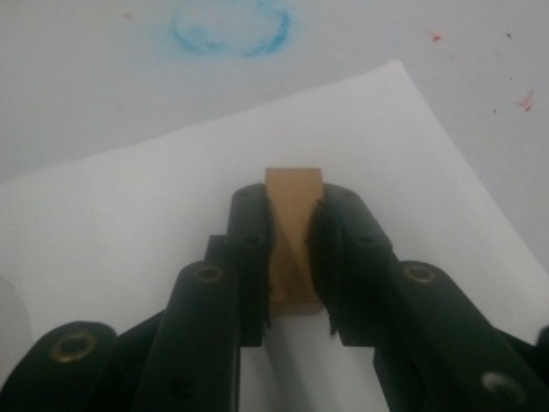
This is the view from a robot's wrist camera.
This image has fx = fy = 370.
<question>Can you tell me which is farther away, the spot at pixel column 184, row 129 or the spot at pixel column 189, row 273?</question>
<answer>the spot at pixel column 184, row 129</answer>
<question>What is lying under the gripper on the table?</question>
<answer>A white sheet of paper is lying on the table under the gripper.</answer>
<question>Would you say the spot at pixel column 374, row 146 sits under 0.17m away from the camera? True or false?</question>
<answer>true</answer>
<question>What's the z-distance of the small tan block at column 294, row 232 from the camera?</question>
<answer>0.095m</answer>
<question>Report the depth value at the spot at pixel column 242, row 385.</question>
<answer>0.099m</answer>
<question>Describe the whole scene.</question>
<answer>A black gripper is holding a tan block between its two fingers over a white sheet of paper. The paper lies on a pale surface that has a smudged blue ring and a few small red and dark marks.</answer>
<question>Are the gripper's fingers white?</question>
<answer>No, the gripper's fingers are black.</answer>
